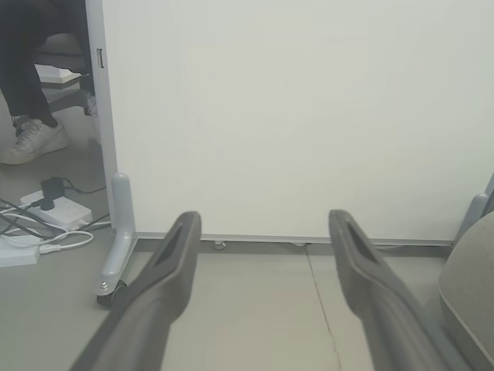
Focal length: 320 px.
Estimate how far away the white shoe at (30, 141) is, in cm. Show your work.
Real span: about 13.7 cm
Edge pixels: (24, 124), (36, 156)
Span in pixels = sqrt((36 - 24)^2 + (156 - 124)^2) = 34 px
Distance = focal length * real span / span in pixels = 320 * 13.7 / 34 = 128.9 cm
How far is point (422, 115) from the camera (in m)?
0.73
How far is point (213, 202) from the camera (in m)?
0.78
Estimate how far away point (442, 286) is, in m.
0.67
